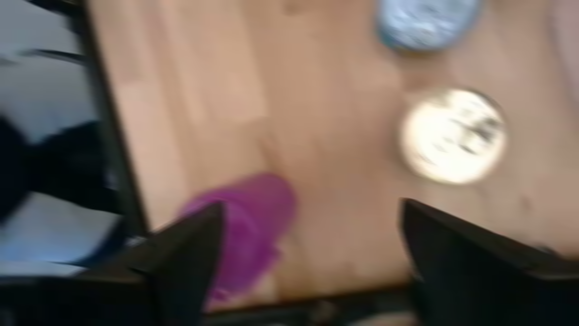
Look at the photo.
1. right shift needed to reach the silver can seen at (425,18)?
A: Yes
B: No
A
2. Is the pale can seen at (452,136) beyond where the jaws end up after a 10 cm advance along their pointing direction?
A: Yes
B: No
A
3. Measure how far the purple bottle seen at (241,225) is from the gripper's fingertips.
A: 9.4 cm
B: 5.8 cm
A
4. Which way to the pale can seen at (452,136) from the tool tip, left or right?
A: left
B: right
B
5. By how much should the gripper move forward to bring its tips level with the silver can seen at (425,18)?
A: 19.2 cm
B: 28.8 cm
A
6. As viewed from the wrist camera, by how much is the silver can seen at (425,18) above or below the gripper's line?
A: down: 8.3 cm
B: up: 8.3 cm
B
